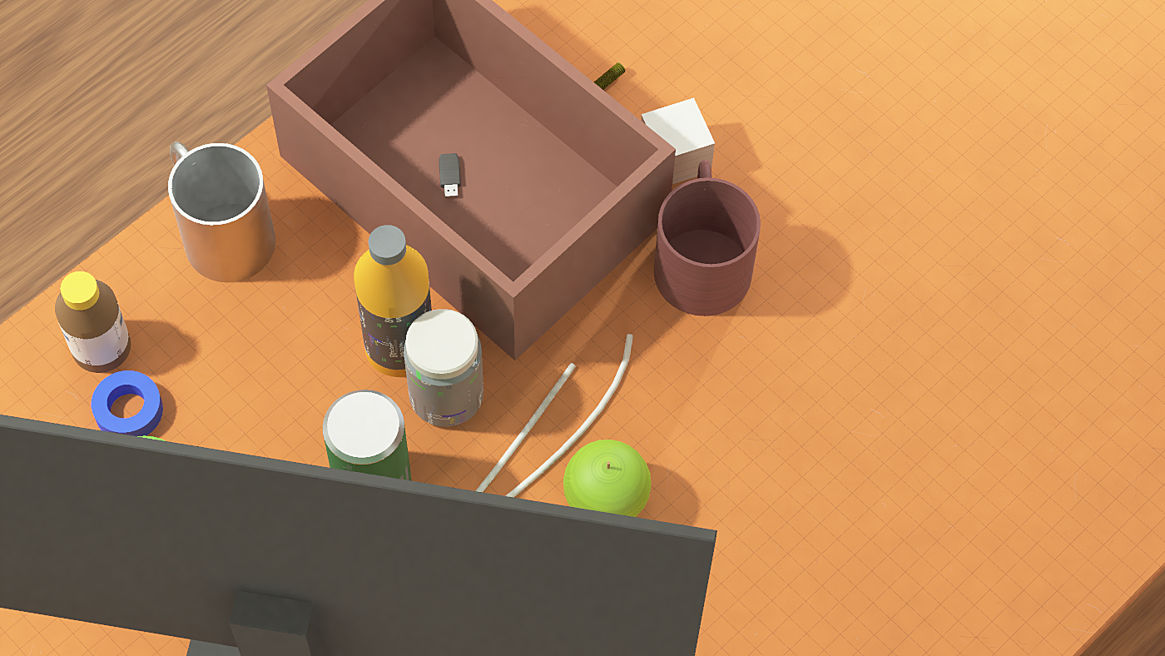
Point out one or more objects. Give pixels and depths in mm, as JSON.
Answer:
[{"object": "bottle", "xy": [389, 297], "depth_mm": 1909}, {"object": "mug", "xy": [706, 237], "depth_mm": 2096}]

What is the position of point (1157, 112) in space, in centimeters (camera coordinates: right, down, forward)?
(53.6, -20.0, 216.8)

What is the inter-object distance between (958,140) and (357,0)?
1240mm

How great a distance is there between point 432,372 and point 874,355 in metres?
0.404

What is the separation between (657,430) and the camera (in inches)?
79.32

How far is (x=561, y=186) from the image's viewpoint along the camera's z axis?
83.43 inches

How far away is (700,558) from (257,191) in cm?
75.7

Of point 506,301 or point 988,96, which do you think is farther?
point 988,96

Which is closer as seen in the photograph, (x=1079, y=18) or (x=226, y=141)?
(x=1079, y=18)

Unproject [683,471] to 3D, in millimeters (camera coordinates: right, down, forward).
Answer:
(87, 123, 1998)

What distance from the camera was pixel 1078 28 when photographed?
2.208 meters

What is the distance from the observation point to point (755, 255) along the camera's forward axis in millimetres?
2028

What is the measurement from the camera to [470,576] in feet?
5.075

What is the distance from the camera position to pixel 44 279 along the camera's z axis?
2.970 metres

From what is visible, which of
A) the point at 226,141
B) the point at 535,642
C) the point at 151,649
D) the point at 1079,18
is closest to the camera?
the point at 535,642

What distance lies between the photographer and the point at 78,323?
1.957 meters

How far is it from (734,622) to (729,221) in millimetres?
365

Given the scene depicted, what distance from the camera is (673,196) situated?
79.46 inches
